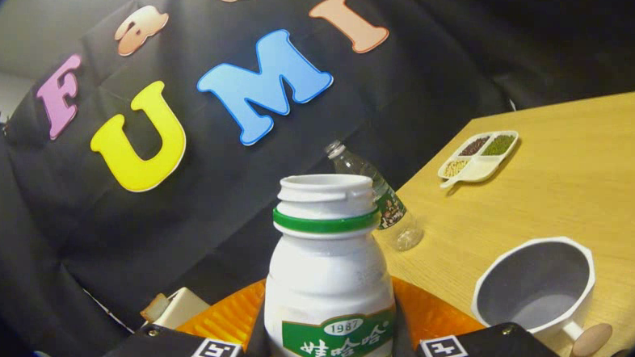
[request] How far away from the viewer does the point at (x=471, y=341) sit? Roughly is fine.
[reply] About 6 centimeters.
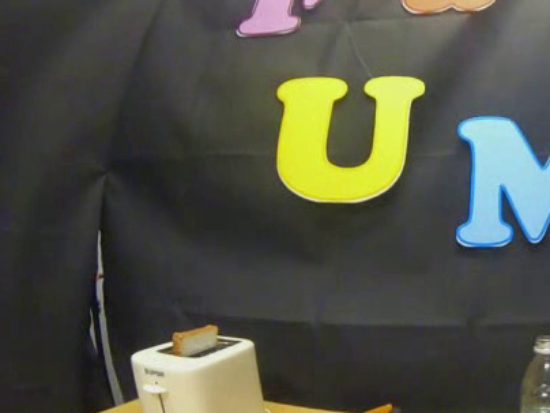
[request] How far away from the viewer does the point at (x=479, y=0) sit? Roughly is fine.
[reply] About 87 centimeters.
